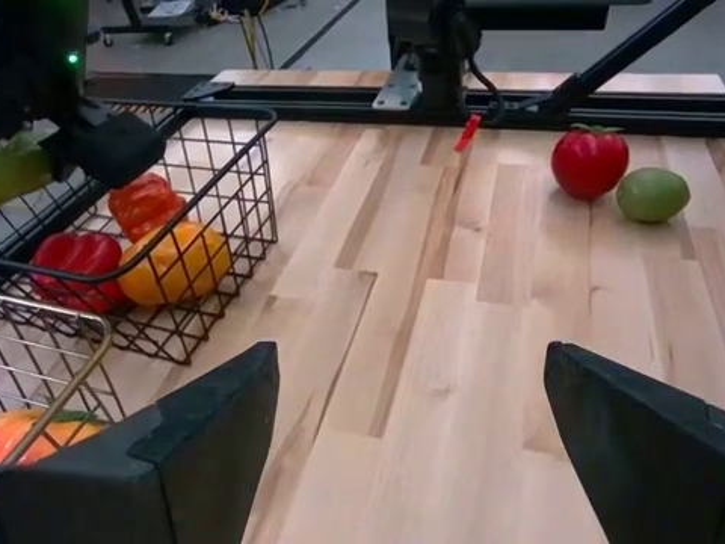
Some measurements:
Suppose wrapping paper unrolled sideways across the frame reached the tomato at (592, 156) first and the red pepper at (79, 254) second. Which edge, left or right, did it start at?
right

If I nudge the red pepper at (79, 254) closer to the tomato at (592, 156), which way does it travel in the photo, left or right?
right

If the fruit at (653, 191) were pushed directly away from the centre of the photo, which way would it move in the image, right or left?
right

